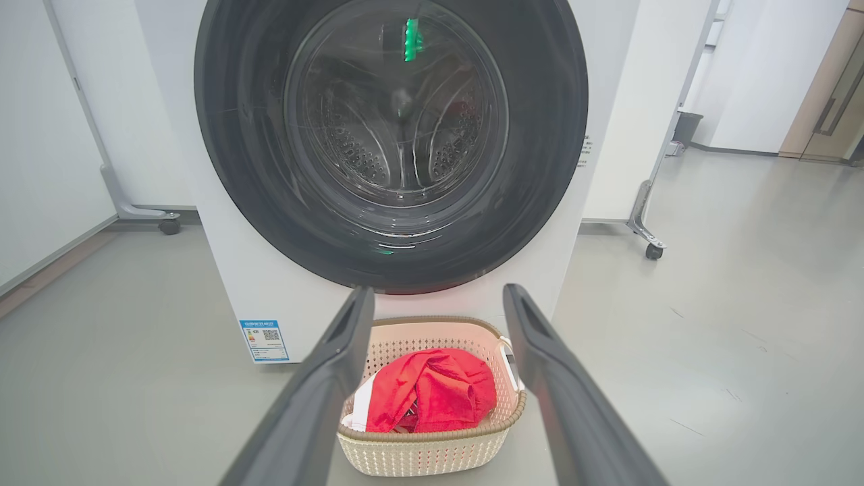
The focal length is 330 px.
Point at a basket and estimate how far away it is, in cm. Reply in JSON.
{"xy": [385, 454], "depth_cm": 43.9}
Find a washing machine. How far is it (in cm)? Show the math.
Position in the image: (388, 122)
Endpoints: (188, 181), (590, 181)
Size in pixels = 590 - 188 = 402 px
True size: about 60.9 cm
Depth = focal length * true size / size in pixels = 330 * 60.9 / 402 = 50.0 cm
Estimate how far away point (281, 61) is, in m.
0.415
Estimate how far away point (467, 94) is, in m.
0.455
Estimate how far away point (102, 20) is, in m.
0.770
